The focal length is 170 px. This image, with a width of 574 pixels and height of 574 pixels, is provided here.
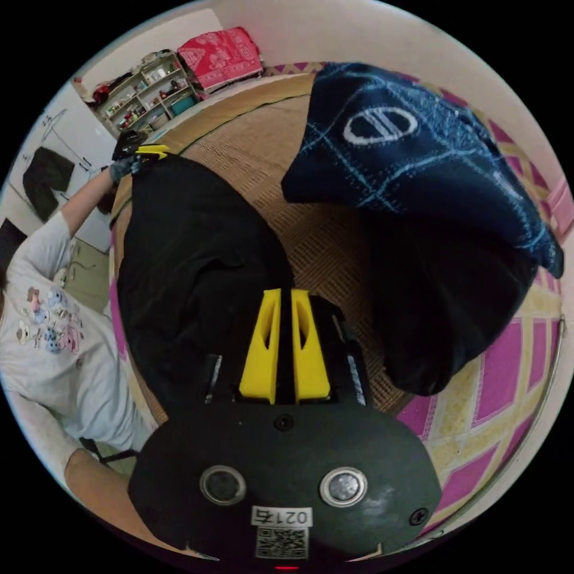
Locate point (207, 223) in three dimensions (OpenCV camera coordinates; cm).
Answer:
(-15.2, -12.5, 27.7)

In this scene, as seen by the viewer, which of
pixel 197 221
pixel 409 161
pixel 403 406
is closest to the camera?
pixel 409 161

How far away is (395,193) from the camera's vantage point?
0.387ft

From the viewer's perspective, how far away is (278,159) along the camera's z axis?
32.5cm

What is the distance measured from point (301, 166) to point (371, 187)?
0.092 m

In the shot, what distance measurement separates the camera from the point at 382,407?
0.168 m

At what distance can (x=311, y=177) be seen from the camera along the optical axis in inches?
6.31

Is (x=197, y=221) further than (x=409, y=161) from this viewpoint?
Yes

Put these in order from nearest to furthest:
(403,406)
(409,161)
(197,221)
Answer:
(409,161) < (403,406) < (197,221)

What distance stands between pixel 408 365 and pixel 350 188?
0.169 metres

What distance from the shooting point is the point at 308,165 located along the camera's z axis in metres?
0.161

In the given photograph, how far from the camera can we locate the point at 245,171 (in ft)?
1.091

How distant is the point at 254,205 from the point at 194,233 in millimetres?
125

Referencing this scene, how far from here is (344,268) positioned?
226mm

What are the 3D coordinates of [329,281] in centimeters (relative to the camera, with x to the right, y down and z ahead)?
(5.5, -1.2, 22.5)

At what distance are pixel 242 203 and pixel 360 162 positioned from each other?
0.230 m

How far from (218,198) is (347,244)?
0.861 ft

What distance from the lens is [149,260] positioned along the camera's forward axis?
282mm

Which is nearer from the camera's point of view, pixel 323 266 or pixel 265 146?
pixel 323 266

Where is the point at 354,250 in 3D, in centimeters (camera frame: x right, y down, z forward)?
(9.6, -5.8, 23.1)

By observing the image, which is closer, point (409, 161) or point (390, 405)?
point (409, 161)

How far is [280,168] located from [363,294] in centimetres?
31.5

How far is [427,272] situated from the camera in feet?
0.376
